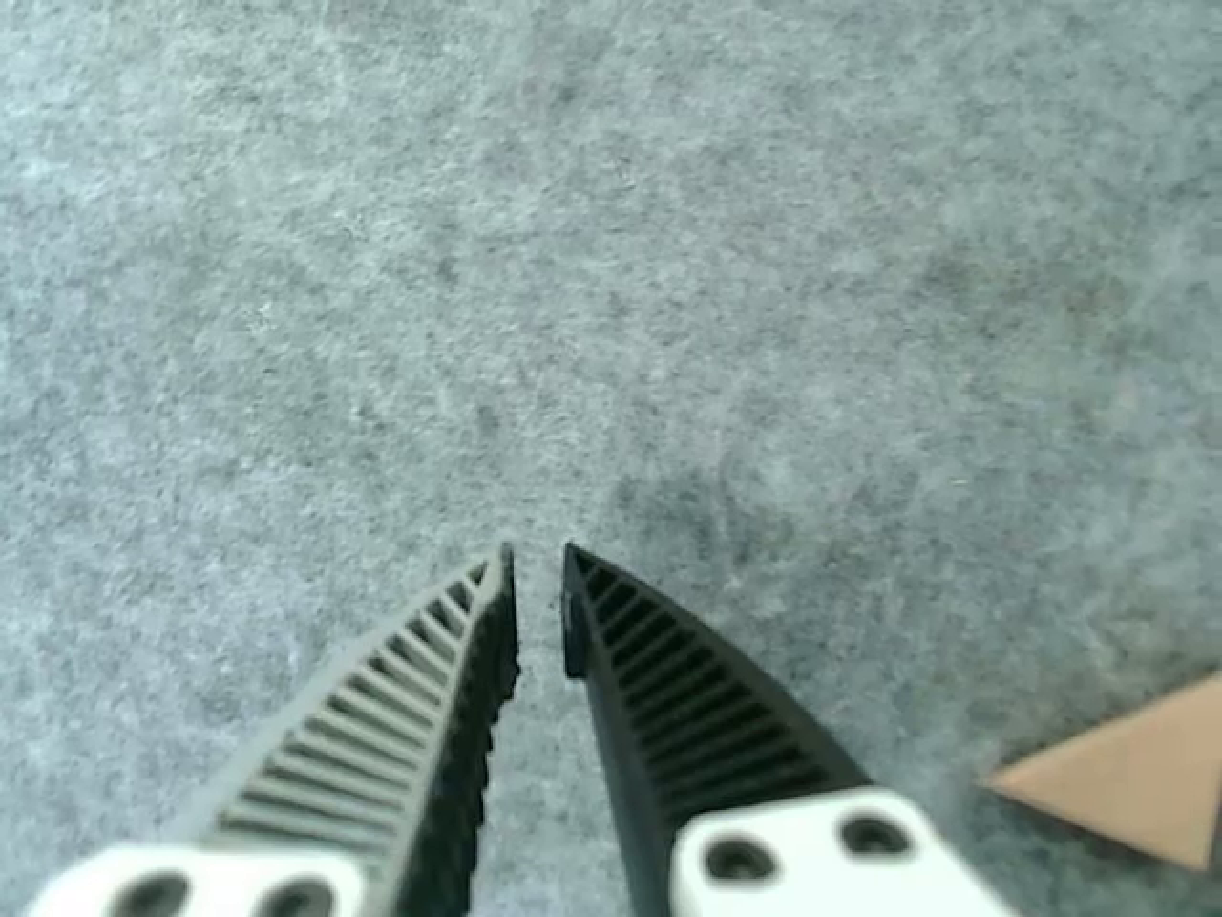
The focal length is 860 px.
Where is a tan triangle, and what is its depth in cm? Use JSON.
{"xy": [1138, 778], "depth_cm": 14.0}
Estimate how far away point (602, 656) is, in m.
0.10
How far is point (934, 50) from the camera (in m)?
0.17
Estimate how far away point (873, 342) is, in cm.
16.0
